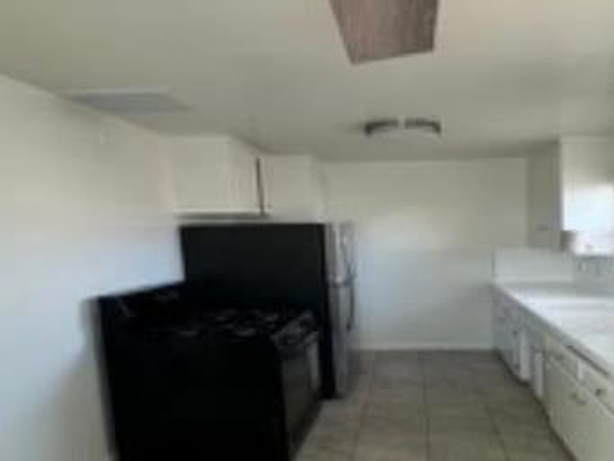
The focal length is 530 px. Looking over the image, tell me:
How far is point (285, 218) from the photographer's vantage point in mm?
4947

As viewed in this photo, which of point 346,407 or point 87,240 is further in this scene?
point 346,407

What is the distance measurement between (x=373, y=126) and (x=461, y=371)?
2.55m

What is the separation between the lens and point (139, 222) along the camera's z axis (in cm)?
380

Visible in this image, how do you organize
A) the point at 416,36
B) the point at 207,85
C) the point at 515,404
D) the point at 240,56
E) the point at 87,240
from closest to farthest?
the point at 416,36 < the point at 240,56 < the point at 207,85 < the point at 87,240 < the point at 515,404

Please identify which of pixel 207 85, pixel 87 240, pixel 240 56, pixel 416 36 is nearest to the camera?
pixel 416 36

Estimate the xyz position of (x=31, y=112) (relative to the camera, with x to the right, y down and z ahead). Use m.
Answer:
(-1.36, -0.58, 2.86)

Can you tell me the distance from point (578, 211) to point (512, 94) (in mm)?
1550

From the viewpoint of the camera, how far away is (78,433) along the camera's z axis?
3051 mm

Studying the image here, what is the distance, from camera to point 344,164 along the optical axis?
5.74 meters

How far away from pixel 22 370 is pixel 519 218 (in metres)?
4.57

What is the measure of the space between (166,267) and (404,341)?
274cm

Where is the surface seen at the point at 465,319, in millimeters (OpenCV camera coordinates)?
(1720, 962, 5508)

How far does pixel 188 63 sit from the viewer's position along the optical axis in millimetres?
2408

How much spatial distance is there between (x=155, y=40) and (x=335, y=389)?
9.99ft

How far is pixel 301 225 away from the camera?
4212 mm

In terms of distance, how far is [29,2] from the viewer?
181cm

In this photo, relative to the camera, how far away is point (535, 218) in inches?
193

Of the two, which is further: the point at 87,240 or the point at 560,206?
the point at 560,206

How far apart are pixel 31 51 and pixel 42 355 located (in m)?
1.48

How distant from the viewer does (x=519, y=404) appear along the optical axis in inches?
152

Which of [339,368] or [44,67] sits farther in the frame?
[339,368]

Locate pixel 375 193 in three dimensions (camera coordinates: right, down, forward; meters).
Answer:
(0.76, -0.39, 5.67)
